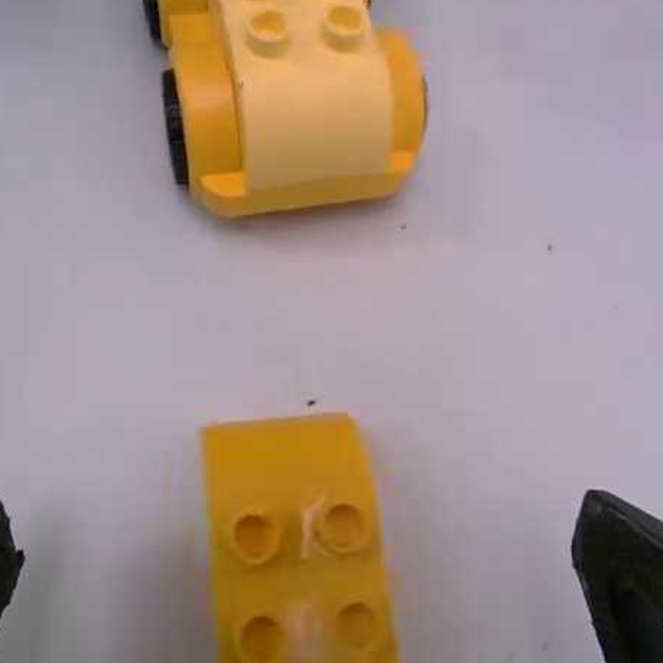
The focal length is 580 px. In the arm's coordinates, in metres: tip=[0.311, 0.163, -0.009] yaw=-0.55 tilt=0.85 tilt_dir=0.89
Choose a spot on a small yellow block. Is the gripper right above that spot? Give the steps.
Small yellow block: at (296, 472)
Where the gripper would land: (290, 529)
Error right in the picture ≈ 0.001 m
Error up in the picture ≈ 0.010 m
Picture right, in the arm's axes = (cos(yaw), sin(yaw)) = (cos(-0.55), sin(-0.55)) = (0.853, -0.523)
Picture up, in the arm's axes = (-sin(yaw), cos(yaw)) = (0.523, 0.853)
Move = error right · picture right + error up · picture up = 0.001 · (0.853, -0.523) + 0.010 · (0.523, 0.853) = (0.006, 0.008) m
Goal = tip + move = (0.311, 0.163) + (0.006, 0.008) = (0.317, 0.171) m
Distance to move = √(0.006² + 0.008²) = 0.010 m
Lined up (within 0.02 m)? 0.010 < 0.02, so yes
